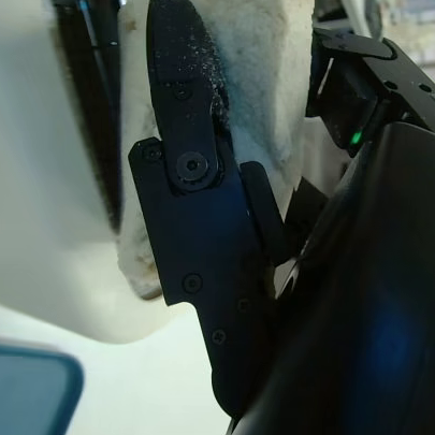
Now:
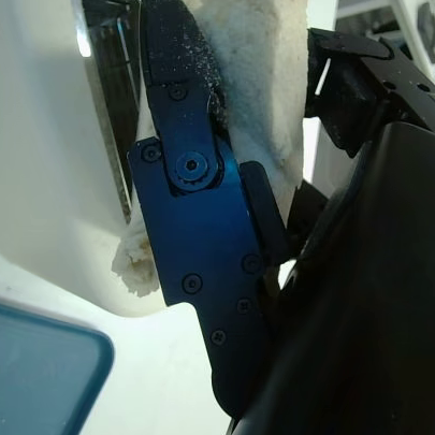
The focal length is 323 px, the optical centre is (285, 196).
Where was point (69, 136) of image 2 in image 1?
[40, 137]
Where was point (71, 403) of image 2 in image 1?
[40, 434]
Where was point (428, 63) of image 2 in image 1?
hidden
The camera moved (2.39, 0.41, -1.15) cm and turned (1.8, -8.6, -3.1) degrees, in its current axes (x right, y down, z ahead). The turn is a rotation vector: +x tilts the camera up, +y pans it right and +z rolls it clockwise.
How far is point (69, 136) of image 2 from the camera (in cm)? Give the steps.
In image 1: (40, 137)
Lens distortion: small
Without the rotation = (40, 137) rotated by (-1.8, 8.6, 3.1) degrees = (113, 142)
Shift in x = 113 - 69 = 44 px
Pixels from centre = 113 - 285 = -172 px
Depth = (focal length * move right - pixels from centre * move ahead) / shift = (323 * 2.39 - (-172) * (-1.15)) / 44 = (771.97 - 197.8) / 44 = 574.17 / 44 = 13.0 cm
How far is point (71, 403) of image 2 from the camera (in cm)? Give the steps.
In image 1: (40, 434)
Lens distortion: too large to triangulate
Depth: about 28.3 cm
